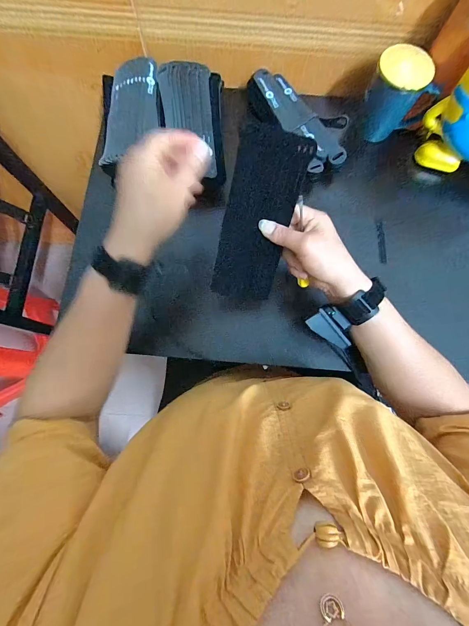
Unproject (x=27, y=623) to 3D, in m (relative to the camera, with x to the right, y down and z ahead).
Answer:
(-0.105, 0.157, 0.142)

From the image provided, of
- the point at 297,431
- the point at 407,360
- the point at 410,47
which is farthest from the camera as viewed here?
the point at 410,47

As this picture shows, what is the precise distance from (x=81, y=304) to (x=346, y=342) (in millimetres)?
324

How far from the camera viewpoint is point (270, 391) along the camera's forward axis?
1.030 ft

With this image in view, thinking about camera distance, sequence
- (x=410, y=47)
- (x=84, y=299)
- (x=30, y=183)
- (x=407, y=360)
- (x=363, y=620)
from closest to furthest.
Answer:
1. (x=363, y=620)
2. (x=84, y=299)
3. (x=407, y=360)
4. (x=410, y=47)
5. (x=30, y=183)

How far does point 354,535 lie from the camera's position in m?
0.168

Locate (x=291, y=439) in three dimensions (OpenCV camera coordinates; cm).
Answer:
(5.0, 11.0, 24.4)

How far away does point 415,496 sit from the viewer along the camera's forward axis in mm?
186

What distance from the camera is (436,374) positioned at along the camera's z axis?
0.337 metres

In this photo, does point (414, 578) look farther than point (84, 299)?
No

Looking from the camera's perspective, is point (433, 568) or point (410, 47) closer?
point (433, 568)

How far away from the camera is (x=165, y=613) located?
0.458 ft

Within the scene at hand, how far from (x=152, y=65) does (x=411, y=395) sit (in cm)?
61.9

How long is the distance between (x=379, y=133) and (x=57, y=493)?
0.653m

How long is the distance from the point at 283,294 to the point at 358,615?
1.102ft

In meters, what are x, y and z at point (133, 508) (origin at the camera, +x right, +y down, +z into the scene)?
(-0.070, 0.135, 0.194)

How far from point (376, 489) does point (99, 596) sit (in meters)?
0.179

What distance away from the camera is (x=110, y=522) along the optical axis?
187mm

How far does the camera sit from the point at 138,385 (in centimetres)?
97.9

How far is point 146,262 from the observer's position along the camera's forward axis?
11.47 inches

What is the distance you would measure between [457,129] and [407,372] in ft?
1.234

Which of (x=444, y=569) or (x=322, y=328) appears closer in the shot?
(x=444, y=569)

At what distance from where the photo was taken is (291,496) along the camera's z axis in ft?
0.641
